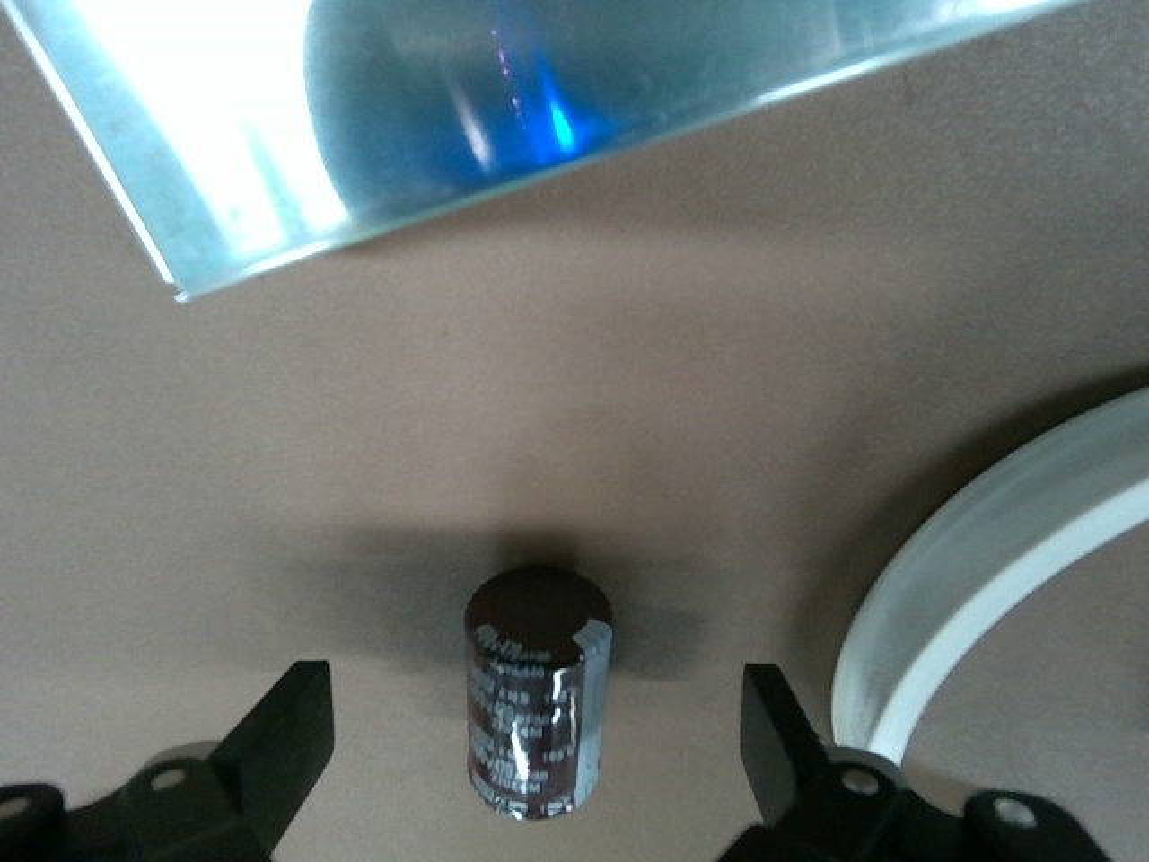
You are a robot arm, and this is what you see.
- width of the dark brown cylindrical electrolytic capacitor: 28 millimetres.
- object length the dark brown cylindrical electrolytic capacitor: 53 millimetres.
- range to the dark brown cylindrical electrolytic capacitor: 135 millimetres.
